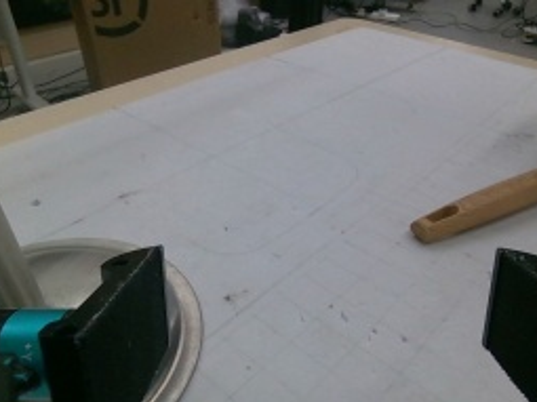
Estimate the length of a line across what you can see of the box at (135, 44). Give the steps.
True size ≈ 52.5 cm
Edges: (81, 44), (220, 44)
Apparent size = 220 - 81 = 139 px
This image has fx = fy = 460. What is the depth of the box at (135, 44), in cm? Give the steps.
Distance from the camera = focal length * true size / apparent size = 460 * 52.5 / 139 = 173.7 cm
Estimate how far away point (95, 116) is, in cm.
39.9
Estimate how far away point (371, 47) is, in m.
0.569
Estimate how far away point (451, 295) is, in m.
0.245
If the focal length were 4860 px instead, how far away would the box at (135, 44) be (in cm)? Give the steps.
Distance from the camera = focal length * true size / apparent size = 4860 * 52.5 / 139 = 1835.6 cm
